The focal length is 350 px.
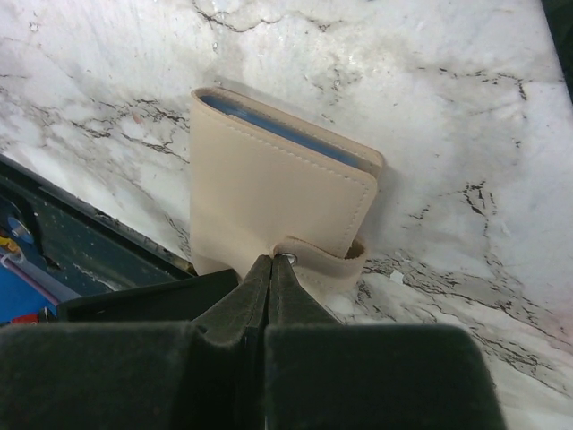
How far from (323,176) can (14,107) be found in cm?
21.6

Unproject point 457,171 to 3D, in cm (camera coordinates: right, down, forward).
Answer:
(5.5, -1.5, 11.4)

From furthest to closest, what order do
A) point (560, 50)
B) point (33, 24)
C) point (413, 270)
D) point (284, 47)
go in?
point (33, 24), point (413, 270), point (284, 47), point (560, 50)

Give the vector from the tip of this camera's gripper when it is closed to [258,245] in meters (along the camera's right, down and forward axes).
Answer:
(-0.008, -0.007, 0.009)

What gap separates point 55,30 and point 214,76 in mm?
90

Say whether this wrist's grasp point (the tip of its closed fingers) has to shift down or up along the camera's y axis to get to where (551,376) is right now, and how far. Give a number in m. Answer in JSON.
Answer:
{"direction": "down", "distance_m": 0.047}

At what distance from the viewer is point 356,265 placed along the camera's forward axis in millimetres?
141

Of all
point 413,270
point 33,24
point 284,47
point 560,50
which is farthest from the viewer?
point 33,24

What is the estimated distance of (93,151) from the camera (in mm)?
206

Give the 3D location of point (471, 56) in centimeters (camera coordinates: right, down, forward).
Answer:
(5.0, -4.4, 9.5)

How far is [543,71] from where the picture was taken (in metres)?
0.089

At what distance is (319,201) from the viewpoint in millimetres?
126

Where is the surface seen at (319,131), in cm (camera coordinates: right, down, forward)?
(1.1, -3.1, 12.8)

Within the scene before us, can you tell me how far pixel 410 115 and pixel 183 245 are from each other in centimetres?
15.8

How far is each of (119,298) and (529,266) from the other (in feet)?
0.516

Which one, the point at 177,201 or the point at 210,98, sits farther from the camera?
the point at 177,201

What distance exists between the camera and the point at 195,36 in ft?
0.428

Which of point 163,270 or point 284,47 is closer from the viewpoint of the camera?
point 284,47

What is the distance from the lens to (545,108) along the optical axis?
0.094m

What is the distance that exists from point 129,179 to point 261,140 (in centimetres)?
11.7

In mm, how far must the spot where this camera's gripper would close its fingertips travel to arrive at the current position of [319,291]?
32

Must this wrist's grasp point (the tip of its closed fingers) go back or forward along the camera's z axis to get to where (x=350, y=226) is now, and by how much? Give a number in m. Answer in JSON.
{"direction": "back", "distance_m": 0.022}

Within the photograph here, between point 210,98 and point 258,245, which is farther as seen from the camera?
point 258,245

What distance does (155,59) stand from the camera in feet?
0.478

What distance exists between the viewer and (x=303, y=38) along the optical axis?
11.3cm

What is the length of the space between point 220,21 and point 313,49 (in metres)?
0.036

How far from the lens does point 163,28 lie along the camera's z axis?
5.31 inches
